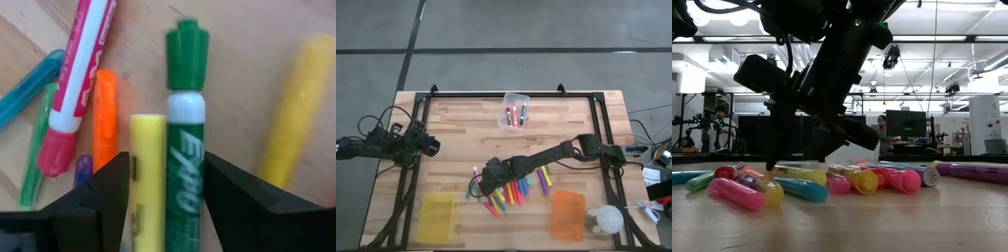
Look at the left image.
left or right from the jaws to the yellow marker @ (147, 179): left
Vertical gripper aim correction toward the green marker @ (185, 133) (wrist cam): up
